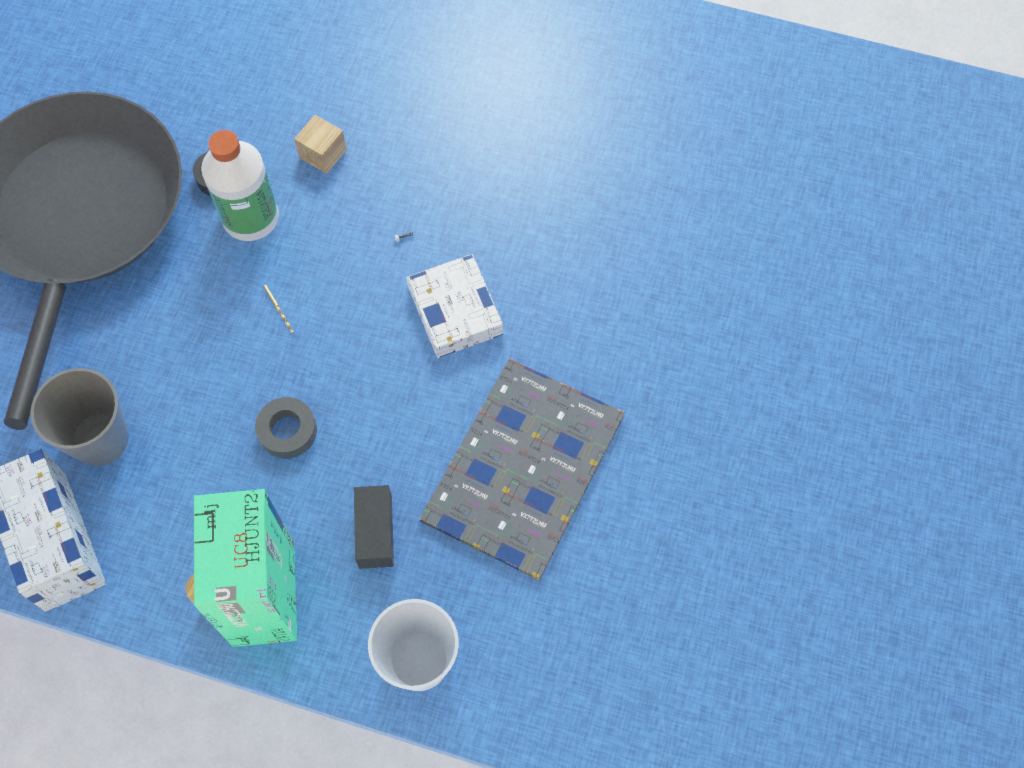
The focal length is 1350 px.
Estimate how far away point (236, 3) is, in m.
1.599
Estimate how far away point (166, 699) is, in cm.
201.3
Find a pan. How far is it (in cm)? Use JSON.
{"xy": [78, 204], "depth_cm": 148.8}
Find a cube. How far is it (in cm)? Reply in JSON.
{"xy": [320, 144], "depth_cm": 147.6}
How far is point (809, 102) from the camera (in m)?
1.537
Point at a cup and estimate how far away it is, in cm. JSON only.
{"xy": [81, 416], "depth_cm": 138.2}
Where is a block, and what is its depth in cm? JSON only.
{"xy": [373, 527], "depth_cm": 130.9}
